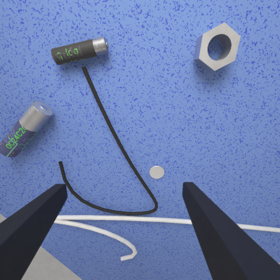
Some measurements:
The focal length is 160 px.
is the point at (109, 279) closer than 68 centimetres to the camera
yes
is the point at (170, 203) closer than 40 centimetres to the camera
yes
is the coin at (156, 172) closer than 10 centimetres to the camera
no
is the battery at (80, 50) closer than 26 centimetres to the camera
yes
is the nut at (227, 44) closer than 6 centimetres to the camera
no
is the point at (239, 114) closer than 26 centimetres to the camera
yes
